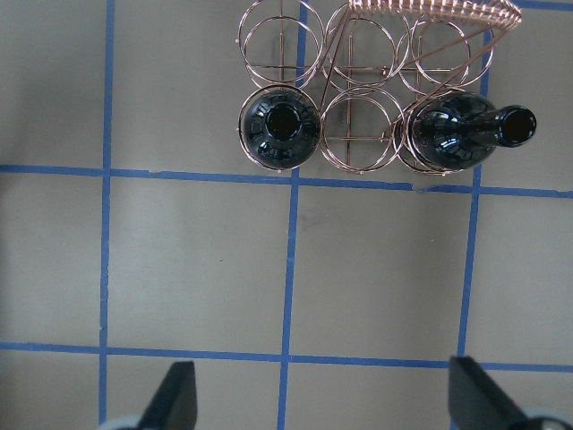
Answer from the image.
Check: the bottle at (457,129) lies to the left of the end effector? no
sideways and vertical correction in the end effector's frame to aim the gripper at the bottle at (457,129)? right 0.132 m, then up 0.113 m
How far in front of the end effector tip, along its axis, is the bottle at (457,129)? 0.205 m
